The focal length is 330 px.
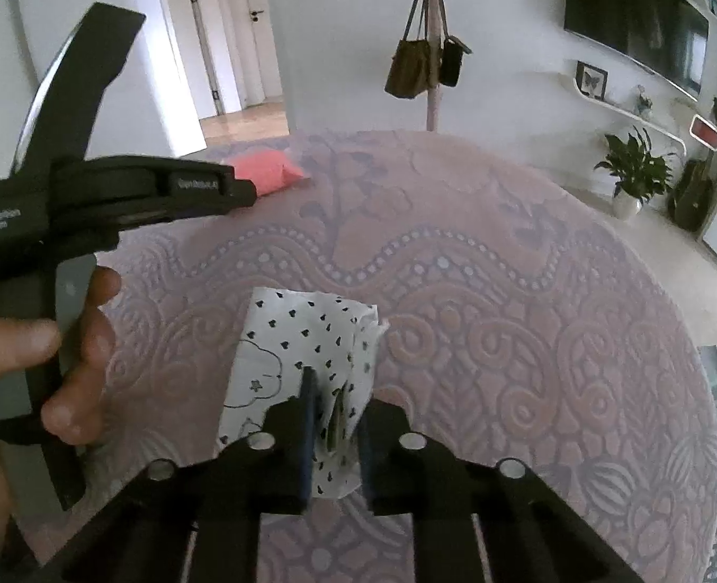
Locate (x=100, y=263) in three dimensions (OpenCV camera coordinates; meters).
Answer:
(-0.202, -0.024, 0.198)

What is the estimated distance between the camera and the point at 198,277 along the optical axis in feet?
0.583

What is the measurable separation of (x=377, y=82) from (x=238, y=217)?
1.462 meters

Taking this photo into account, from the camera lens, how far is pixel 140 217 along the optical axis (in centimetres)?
9.3

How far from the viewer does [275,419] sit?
8.9 centimetres

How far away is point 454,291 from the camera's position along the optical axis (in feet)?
0.524

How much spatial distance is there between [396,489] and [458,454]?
56 mm

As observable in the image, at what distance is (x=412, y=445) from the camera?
77 millimetres

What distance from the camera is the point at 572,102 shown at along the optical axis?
1.193m

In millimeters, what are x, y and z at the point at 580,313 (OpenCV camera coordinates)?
(119, 11, 145)

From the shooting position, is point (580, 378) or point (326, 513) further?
point (580, 378)

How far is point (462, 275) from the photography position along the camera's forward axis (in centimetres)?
16.6

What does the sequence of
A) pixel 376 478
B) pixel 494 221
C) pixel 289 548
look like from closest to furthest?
pixel 376 478, pixel 289 548, pixel 494 221

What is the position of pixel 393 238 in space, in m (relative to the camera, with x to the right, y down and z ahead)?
(0.020, -0.030, 0.185)

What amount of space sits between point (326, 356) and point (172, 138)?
2.110 metres

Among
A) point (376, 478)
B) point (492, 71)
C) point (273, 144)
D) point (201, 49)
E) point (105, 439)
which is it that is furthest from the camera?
point (201, 49)

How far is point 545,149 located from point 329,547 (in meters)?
1.902

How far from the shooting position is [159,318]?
16.1 cm

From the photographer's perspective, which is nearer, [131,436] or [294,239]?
[131,436]

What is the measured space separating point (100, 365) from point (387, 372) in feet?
0.408

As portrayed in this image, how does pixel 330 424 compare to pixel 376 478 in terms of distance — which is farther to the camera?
pixel 330 424

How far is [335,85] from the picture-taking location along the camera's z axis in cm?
135.4

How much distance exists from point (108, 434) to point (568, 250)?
27.8cm
